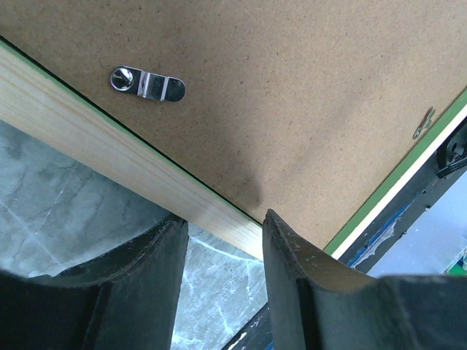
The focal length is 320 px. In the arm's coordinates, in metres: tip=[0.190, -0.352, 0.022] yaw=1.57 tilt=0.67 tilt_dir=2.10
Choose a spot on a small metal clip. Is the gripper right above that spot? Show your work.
Small metal clip: pixel (131, 80)
Where the gripper would land: (224, 213)
Offset right in the image ≈ -0.035 m
Offset up in the image ≈ 0.069 m
Image right, in the arm's axes = (cos(yaw), sin(yaw)) = (cos(1.57), sin(1.57)) = (0.001, 1.000)
Image up, in the arm's axes = (-sin(yaw), cos(yaw)) = (-1.000, 0.001)
Move = offset right · image right + offset up · image up = -0.035 · (0.001, 1.000) + 0.069 · (-1.000, 0.001) = (-0.069, -0.035) m
New position = tip + move = (0.190, -0.352) + (-0.069, -0.035) = (0.121, -0.387) m
Length of the move = √((-0.069)² + (-0.035)²) = 0.077 m
Lined up (within 0.02 m)? 0.077 ≥ 0.02, so no
